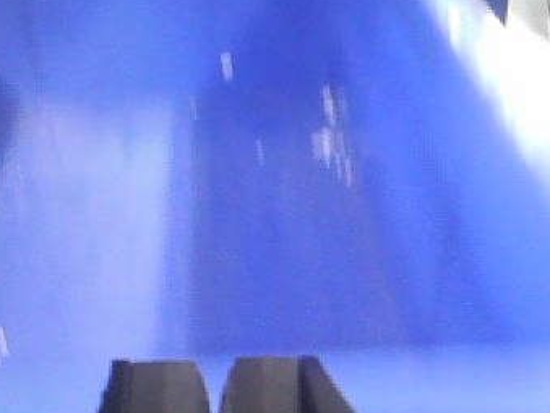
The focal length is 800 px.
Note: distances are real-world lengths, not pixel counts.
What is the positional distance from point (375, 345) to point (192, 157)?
209 mm

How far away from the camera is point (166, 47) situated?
605 mm

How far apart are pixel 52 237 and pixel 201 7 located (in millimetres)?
213

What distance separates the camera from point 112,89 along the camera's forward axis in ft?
2.031

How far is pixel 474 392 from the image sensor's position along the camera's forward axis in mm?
175

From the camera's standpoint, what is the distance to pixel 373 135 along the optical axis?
48.7 cm

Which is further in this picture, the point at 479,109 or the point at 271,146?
the point at 271,146

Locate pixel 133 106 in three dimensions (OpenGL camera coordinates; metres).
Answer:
(-0.109, 0.078, -0.616)

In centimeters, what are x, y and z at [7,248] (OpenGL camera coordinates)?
(-16.2, -2.6, -47.8)

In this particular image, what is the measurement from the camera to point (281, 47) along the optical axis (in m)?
0.613

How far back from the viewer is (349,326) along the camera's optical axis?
421 millimetres

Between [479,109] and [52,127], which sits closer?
[479,109]

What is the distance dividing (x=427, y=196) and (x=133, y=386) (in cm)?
27.9

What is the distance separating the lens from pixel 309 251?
0.473 metres

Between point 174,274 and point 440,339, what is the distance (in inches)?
6.56

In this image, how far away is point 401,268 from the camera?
0.422 meters

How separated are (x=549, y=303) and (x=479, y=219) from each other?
0.061m

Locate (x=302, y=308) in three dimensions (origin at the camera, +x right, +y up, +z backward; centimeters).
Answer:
(1.4, -5.5, -43.4)

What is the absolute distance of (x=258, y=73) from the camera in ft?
2.040

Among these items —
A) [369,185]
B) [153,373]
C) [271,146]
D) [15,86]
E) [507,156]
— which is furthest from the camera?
[15,86]

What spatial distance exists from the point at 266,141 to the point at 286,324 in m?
0.184

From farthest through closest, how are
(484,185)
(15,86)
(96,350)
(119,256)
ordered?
1. (15,86)
2. (119,256)
3. (96,350)
4. (484,185)

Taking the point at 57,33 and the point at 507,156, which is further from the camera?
the point at 57,33
